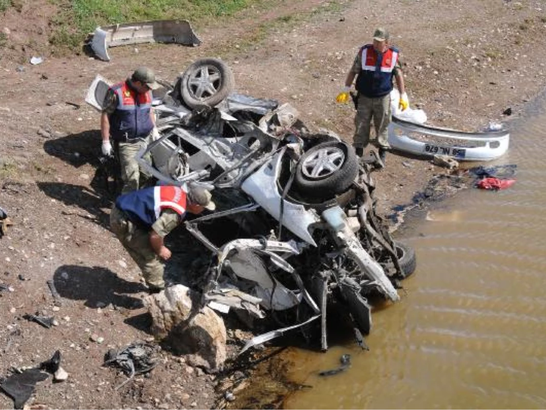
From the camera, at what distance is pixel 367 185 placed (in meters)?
6.76

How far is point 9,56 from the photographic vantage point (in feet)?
40.2

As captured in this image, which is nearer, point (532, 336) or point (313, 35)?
point (532, 336)

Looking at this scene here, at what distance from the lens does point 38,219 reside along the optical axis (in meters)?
7.27

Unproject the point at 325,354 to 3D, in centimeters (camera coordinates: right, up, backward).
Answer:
(50, -143, -634)

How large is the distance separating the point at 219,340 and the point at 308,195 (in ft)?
5.20

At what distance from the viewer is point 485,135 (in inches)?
387

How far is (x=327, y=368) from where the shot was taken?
20.3 feet

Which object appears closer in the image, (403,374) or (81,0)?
(403,374)

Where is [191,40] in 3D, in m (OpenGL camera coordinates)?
(-1.69, 3.38, -13.70)

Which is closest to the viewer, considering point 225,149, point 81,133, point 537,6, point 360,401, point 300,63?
point 360,401

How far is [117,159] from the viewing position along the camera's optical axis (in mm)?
7982

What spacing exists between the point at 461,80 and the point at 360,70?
4826 millimetres

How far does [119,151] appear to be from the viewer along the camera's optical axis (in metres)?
7.51

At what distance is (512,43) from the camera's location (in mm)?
14445

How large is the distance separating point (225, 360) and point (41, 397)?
1.64 metres

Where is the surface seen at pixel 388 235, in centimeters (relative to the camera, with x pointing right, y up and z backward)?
(122, -32, -699)

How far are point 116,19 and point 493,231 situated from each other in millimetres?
9454

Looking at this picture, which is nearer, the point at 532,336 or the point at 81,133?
the point at 532,336

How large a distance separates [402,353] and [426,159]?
179 inches

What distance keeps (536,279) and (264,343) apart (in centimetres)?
307

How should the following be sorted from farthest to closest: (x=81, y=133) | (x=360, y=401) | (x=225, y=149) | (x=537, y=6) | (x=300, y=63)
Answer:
(x=537, y=6), (x=300, y=63), (x=81, y=133), (x=225, y=149), (x=360, y=401)

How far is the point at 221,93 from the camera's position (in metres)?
8.19
